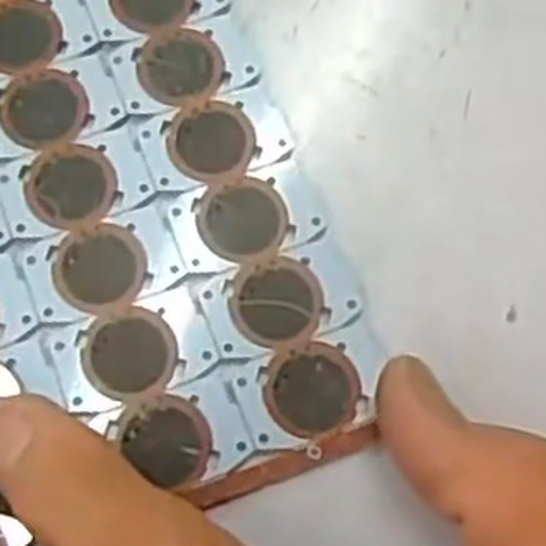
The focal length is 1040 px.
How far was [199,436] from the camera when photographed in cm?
19.4

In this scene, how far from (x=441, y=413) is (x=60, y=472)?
0.068 meters

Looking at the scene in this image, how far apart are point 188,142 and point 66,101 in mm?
27

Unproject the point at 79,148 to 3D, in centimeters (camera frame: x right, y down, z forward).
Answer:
(-4.0, -2.5, 20.9)

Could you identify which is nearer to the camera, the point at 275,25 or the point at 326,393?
the point at 326,393

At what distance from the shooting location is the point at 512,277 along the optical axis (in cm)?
21.4

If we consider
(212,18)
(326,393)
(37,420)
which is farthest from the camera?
(212,18)

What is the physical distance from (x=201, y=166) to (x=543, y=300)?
7.4 centimetres

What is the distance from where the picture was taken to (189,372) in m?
0.198

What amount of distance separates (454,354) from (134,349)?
0.062m

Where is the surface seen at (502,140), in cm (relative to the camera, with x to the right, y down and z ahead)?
(4.8, -2.8, 22.3)

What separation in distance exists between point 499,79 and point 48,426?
0.123m

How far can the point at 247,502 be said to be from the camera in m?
0.194

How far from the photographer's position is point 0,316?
7.73 inches

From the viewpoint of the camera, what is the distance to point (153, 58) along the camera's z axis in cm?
21.7

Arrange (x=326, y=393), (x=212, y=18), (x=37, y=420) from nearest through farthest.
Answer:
(x=37, y=420) → (x=326, y=393) → (x=212, y=18)

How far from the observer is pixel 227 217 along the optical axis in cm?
20.8

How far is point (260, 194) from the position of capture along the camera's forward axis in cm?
21.1

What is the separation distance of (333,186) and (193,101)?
1.34 inches

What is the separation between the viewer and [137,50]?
21.7 centimetres

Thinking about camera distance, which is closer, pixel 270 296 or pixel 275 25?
pixel 270 296

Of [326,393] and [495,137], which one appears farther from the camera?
[495,137]

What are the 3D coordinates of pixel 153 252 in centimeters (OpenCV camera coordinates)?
(-2.4, -0.4, 20.4)
